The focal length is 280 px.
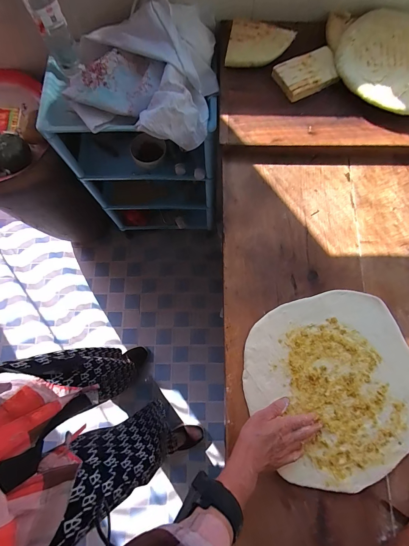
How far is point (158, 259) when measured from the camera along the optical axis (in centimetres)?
125.3

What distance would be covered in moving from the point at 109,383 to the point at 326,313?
605 millimetres

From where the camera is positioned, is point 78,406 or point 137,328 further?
point 137,328

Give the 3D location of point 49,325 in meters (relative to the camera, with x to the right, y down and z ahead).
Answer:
(-0.670, 0.225, 1.194)

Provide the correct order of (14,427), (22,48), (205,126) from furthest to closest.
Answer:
(22,48) → (205,126) → (14,427)

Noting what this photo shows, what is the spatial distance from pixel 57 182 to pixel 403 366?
3.042 ft

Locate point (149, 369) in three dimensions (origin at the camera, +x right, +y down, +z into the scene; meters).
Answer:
(-0.233, 0.406, 1.158)

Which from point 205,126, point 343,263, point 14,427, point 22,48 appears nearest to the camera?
point 14,427

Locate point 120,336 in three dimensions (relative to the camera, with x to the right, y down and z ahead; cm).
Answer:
(-36.3, 27.4, 119.1)

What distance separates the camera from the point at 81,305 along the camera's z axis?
4.006 ft

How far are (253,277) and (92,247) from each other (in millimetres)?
970

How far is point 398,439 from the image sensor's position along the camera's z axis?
47.0cm

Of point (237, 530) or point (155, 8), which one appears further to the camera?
point (155, 8)

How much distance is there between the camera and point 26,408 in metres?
0.338

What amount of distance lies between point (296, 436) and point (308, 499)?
4.85 inches

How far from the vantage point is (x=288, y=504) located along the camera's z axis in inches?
18.15

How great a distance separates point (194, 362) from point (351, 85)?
1.023 metres

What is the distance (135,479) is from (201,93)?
874 mm

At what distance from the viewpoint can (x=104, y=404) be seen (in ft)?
3.694

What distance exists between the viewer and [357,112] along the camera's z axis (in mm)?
600

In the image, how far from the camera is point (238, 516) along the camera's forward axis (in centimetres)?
32.6

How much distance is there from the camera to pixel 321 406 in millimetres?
482

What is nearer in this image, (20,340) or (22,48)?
(22,48)
